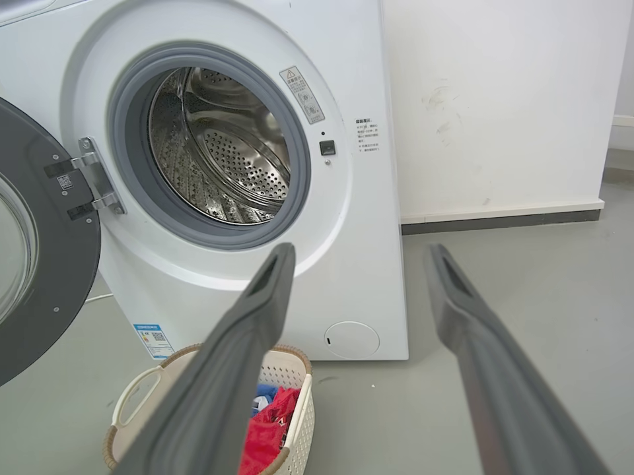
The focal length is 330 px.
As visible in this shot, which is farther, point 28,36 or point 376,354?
point 376,354

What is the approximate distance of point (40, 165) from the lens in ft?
1.73

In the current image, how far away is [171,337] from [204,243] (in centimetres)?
27.8

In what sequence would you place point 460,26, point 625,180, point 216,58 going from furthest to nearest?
point 625,180
point 460,26
point 216,58

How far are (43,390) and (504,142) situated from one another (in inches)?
56.75

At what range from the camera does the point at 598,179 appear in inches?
36.77

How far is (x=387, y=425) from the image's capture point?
0.59 metres

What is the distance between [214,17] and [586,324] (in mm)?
921

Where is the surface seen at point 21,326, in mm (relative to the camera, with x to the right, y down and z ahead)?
(-452, 137, 533)

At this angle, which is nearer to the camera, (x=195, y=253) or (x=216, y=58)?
(x=216, y=58)

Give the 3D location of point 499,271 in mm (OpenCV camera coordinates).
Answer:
(528, 99, 892)

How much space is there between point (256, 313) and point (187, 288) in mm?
645

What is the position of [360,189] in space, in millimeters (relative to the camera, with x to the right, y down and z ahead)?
(66, -75, 498)

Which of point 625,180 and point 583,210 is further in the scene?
point 625,180

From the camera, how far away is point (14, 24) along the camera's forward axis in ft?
1.60

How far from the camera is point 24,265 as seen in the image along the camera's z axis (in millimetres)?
524

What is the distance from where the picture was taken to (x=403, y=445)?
21.72 inches

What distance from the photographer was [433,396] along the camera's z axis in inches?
24.28

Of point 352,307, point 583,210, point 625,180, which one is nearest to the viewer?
point 352,307

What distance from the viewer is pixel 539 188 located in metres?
0.99

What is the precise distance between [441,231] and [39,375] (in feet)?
4.18

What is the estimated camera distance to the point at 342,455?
1.852 ft

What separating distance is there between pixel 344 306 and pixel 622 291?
0.72m
